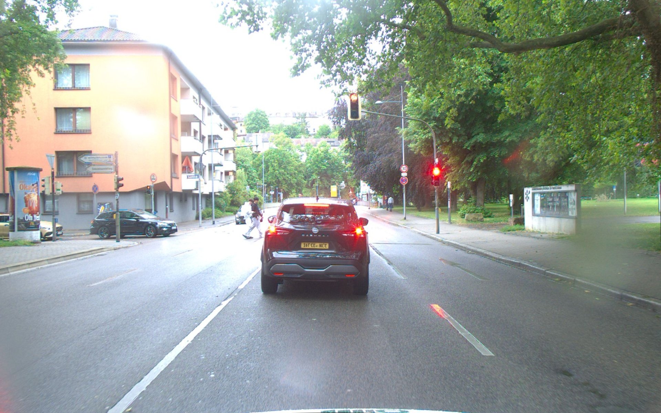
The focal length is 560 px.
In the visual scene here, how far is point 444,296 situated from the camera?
9399 mm

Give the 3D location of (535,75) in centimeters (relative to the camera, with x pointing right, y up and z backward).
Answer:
(790, 481, -2194)

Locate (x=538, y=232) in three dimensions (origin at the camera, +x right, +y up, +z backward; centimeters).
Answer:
(825, -113, -2260)

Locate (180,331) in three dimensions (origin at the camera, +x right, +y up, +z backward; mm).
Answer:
(-1858, -1457, -6636)

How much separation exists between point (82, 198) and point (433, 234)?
81.3ft

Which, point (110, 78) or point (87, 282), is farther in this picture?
point (110, 78)

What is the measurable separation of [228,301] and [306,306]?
1260 mm

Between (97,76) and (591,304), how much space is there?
118 ft

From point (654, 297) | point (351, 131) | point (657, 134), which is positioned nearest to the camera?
point (654, 297)

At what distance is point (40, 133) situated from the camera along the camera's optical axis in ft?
121

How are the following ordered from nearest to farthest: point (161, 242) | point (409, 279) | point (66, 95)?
point (409, 279) < point (161, 242) < point (66, 95)

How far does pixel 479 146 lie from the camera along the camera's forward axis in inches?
1491

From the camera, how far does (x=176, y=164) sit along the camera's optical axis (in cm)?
4205

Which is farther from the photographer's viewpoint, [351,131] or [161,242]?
[351,131]

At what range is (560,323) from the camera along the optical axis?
735 cm

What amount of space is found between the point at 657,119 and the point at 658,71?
102 centimetres

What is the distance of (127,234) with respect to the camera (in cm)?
2884

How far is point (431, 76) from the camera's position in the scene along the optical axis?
1771 cm

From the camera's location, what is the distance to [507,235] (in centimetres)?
2275

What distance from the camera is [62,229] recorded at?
30532 millimetres

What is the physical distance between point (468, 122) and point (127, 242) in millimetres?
23318

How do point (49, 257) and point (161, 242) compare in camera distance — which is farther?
point (161, 242)

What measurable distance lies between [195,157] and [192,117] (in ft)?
15.4
